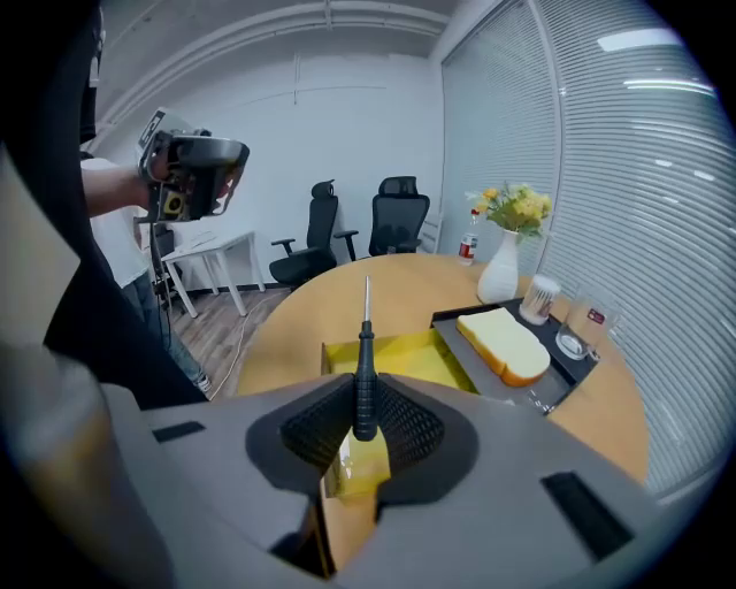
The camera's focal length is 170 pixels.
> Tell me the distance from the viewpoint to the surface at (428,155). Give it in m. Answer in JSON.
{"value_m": 1.401}
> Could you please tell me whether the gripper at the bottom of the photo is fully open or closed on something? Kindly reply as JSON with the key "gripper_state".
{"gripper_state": "closed on something"}
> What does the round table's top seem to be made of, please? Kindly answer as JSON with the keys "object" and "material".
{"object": "round table top", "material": "wood or wood-look laminate"}
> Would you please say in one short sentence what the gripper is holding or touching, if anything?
The gripper is holding a screwdriver with a black handle.
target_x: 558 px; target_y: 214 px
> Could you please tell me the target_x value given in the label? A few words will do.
It is 558 px.
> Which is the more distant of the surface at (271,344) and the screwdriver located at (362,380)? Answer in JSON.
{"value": "surface at (271,344)"}
